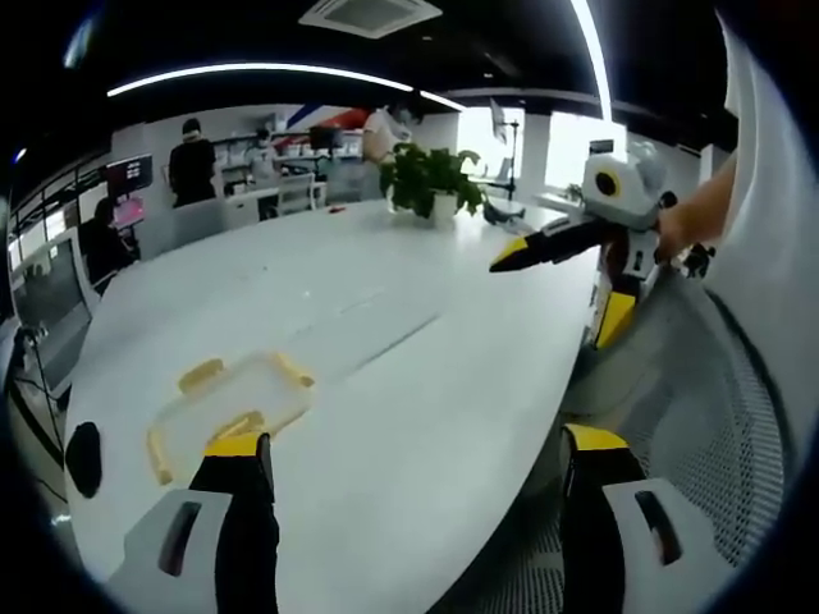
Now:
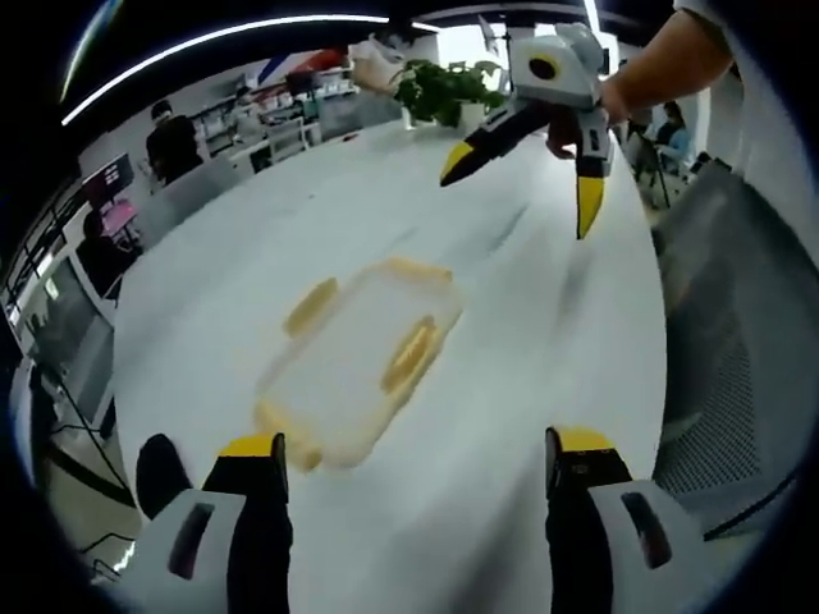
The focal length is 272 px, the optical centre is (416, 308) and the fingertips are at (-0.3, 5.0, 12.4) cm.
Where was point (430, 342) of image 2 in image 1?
[255, 429]
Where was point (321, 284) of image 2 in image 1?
[208, 361]
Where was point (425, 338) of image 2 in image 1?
[246, 426]
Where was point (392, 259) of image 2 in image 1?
[275, 352]
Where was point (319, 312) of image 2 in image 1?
[205, 382]
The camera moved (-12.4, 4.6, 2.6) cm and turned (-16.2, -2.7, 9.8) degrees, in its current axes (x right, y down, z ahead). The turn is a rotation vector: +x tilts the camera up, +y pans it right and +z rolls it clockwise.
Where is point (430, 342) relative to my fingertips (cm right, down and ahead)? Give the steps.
Same point in image 1: (255, 429)
Lens distortion: too large to triangulate
Estimated depth ~ 19.2 cm
Right of the camera = (x - centre x) * depth / focal length = (430 - 416) * 19.2 / 272 = 1.0 cm
Down from the camera = (y - centre y) * depth / focal length = (342 - 308) * 19.2 / 272 = 2.4 cm
From the fingertips = (right, down, depth) - fingertips = (1.0, 2.4, 19.2) - (-0.3, 5.0, 12.4) = (1.3, -2.6, 6.8) cm
Would closing now pinch that exact spot? no
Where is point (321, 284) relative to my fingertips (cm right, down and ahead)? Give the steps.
Same point in image 1: (208, 361)
Lens distortion: too large to triangulate
Estimated depth ~ 21.7 cm
Right of the camera ~ -7.9 cm
Down from the camera ~ -2.0 cm
From the fingertips = (right, down, depth) - fingertips = (-7.9, -2.0, 21.7) - (-0.3, 5.0, 12.4) = (-7.6, -7.0, 9.3) cm
Would closing now pinch that exact spot? no
